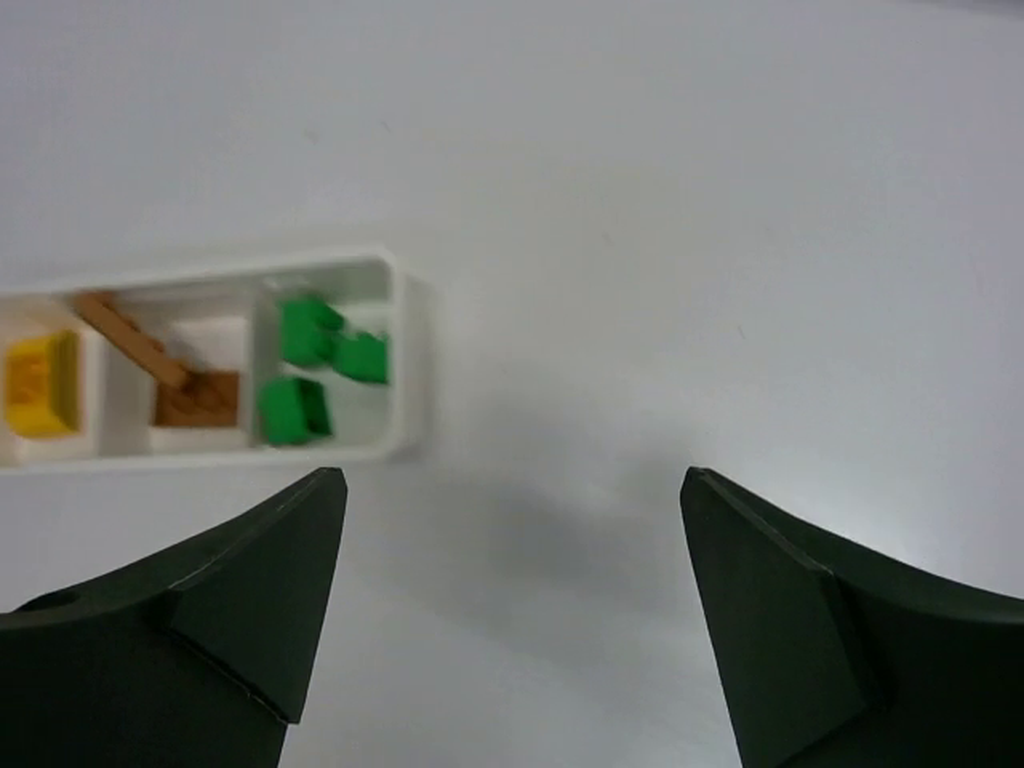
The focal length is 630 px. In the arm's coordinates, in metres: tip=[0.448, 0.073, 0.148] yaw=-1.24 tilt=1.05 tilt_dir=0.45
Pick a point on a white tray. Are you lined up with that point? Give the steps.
White tray: pixel (212, 312)
Spot straight below the gripper: (585, 495)
Error right in the picture: about -0.208 m
Error up in the picture: about 0.105 m
Picture right, in the arm's axes = (cos(yaw), sin(yaw)) = (cos(-1.24), sin(-1.24)) = (0.325, -0.946)
Picture up, in the arm's axes = (-sin(yaw), cos(yaw)) = (0.946, 0.325)
Move = error right * picture right + error up * picture up = -0.208 * (0.325, -0.946) + 0.105 * (0.946, 0.325) = (0.032, 0.231) m
Goal = tip + move = (0.448, 0.073) + (0.032, 0.231) = (0.480, 0.304) m
Distance to move = sqrt(0.032^2 + 0.231^2) = 0.233 m
Lined up (within 0.02 m)? 0.233 >= 0.02, so no
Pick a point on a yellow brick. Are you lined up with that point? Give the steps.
Yellow brick: pixel (40, 367)
Spot straight below the gripper: (585, 495)
Error right in the picture: about -0.310 m
Error up in the picture: about 0.077 m
Picture right, in the arm's axes = (cos(yaw), sin(yaw)) = (cos(-1.24), sin(-1.24)) = (0.325, -0.946)
Picture up, in the arm's axes = (-sin(yaw), cos(yaw)) = (0.946, 0.325)
Move = error right * picture right + error up * picture up = -0.310 * (0.325, -0.946) + 0.077 * (0.946, 0.325) = (-0.028, 0.318) m
Goal = tip + move = (0.448, 0.073) + (-0.028, 0.318) = (0.420, 0.391) m
Distance to move = sqrt((-0.028)^2 + 0.318^2) = 0.319 m
Lined up (within 0.02 m)? 0.319 >= 0.02, so no
